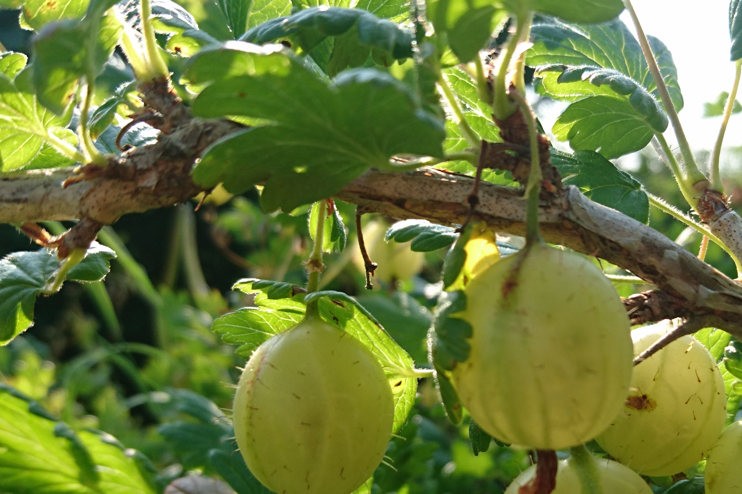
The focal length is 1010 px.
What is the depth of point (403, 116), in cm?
9.6
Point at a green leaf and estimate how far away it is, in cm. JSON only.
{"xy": [304, 126], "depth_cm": 10.1}
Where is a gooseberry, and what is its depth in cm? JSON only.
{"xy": [545, 349], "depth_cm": 9.6}
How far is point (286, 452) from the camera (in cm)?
11.9
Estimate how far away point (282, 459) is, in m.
0.120
